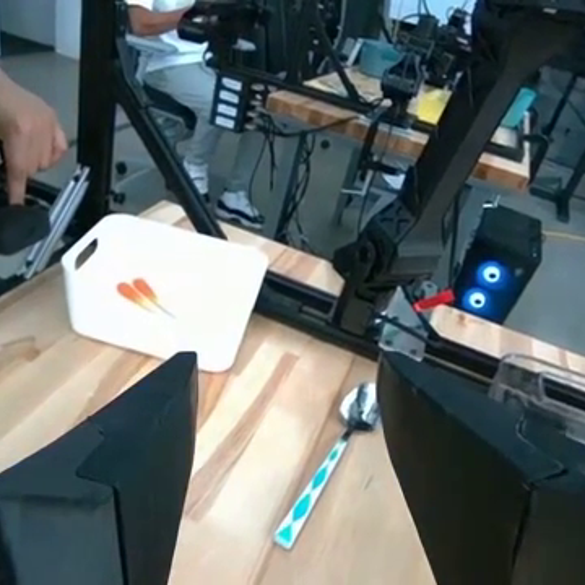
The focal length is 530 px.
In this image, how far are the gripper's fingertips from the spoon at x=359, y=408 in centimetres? 42.7 centimeters
